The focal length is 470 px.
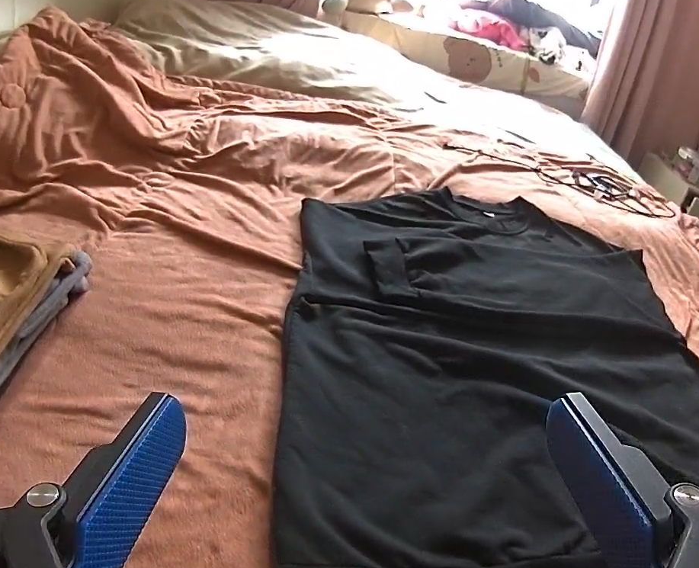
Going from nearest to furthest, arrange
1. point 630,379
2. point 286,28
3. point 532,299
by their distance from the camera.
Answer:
1. point 630,379
2. point 532,299
3. point 286,28

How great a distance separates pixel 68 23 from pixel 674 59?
2.055m

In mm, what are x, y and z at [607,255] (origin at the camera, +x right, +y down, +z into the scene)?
(449, -47, 733)

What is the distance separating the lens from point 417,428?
1.278ft

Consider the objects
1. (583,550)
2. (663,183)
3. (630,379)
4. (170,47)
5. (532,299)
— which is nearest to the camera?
(583,550)

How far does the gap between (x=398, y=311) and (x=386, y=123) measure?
2.156ft

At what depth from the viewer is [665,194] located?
4.873 feet

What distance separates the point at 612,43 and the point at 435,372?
168.4 cm

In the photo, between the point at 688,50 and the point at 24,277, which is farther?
the point at 688,50

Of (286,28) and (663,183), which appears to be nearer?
(286,28)

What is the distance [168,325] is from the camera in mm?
446

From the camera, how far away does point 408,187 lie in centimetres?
78.9

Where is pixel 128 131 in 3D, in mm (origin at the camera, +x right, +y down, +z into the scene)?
(-375, -253, 702)

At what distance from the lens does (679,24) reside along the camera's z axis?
1330mm

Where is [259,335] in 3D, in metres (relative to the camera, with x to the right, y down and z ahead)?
(-0.090, 0.052, 0.465)

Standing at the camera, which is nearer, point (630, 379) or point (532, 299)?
point (630, 379)

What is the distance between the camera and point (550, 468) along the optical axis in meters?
0.367

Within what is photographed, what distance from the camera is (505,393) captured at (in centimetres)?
43.5

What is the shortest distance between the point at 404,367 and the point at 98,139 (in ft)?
1.998

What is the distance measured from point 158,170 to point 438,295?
0.500 meters

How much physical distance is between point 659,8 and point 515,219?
4.632 feet

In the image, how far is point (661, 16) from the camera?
130.8 centimetres

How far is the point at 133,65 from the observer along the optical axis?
84.6 centimetres
